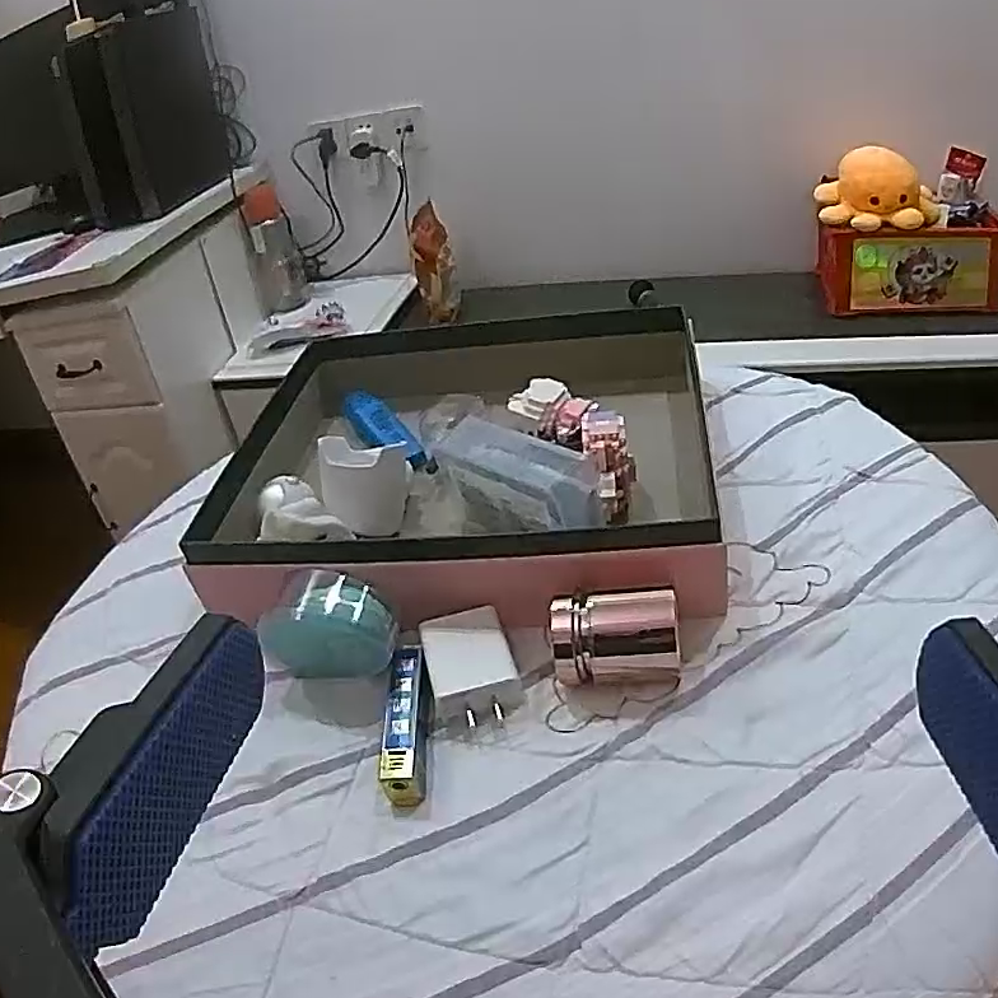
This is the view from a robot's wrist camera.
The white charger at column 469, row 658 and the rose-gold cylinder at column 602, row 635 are 64 millimeters apart.
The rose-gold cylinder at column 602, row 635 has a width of 53 millimeters.
